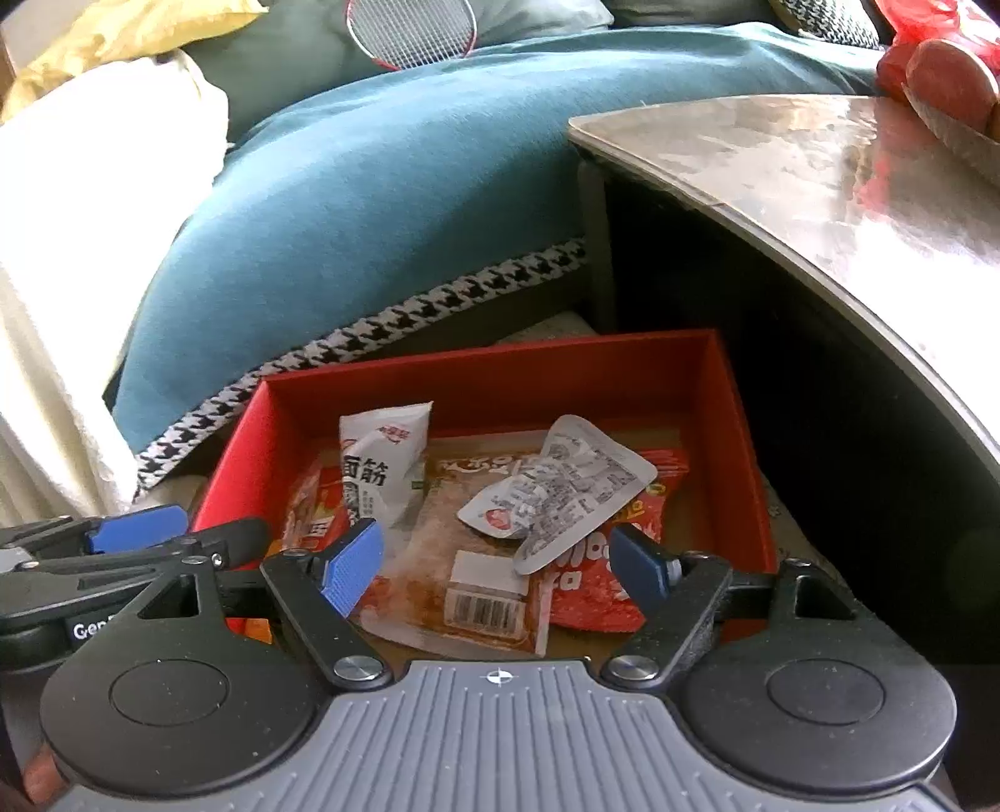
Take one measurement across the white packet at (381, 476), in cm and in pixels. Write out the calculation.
Real size ~ 4.4 cm
Endpoints: (342, 473), (422, 481)
Size in pixels = sqrt((422 - 342)**2 + (481 - 473)**2) = 80 px
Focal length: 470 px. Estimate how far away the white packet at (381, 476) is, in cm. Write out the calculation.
Distance from the camera = focal length * real size / size in pixels = 470 * 4.4 / 80 = 25.9 cm
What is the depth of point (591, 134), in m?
0.229
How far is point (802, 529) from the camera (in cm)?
21.3
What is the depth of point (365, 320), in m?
0.284
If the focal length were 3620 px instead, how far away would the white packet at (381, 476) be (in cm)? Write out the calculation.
Distance from the camera = focal length * real size / size in pixels = 3620 * 4.4 / 80 = 199.1 cm
